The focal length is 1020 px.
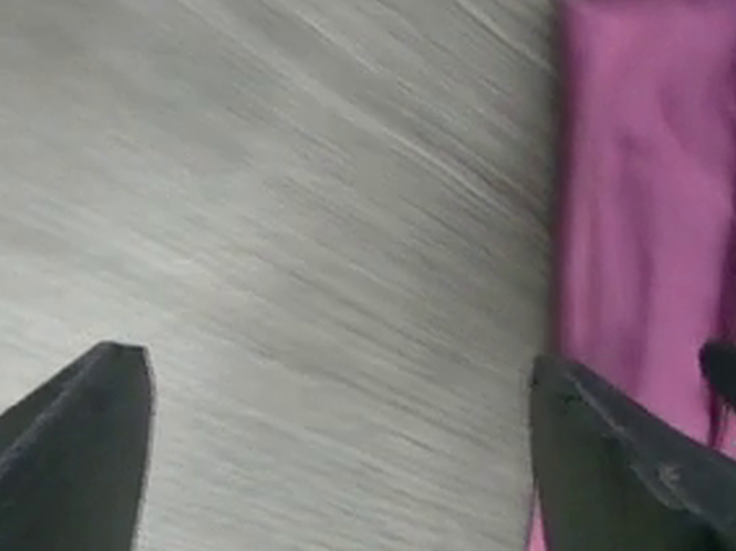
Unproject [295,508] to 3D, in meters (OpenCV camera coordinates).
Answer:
(-0.020, 0.062, 0.275)

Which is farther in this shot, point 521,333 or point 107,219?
point 521,333

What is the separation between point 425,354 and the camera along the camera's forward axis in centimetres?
27.7

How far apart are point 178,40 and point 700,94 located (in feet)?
0.515

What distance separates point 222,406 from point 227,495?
26 mm

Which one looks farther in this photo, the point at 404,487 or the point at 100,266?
the point at 404,487

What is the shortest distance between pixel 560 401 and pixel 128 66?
0.126 meters

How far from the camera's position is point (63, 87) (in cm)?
20.4

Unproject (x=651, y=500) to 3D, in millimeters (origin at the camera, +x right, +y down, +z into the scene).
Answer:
(25, 19, 89)

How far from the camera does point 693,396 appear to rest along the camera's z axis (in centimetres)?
33.3

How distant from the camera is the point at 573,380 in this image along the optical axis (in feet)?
0.417

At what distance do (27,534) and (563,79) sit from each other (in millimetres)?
206

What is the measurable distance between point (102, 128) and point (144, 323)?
0.154 feet

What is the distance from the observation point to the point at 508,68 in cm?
25.6

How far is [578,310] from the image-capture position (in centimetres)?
29.5

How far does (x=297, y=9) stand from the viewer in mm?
223

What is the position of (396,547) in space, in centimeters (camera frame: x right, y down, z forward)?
(0.8, 7.9, 29.9)

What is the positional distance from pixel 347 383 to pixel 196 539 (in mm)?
55

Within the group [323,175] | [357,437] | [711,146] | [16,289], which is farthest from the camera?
[711,146]

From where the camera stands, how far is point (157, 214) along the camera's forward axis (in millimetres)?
225

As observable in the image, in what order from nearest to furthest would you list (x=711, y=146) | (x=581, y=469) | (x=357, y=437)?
(x=581, y=469) < (x=357, y=437) < (x=711, y=146)

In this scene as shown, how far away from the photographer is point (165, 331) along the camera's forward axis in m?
0.236
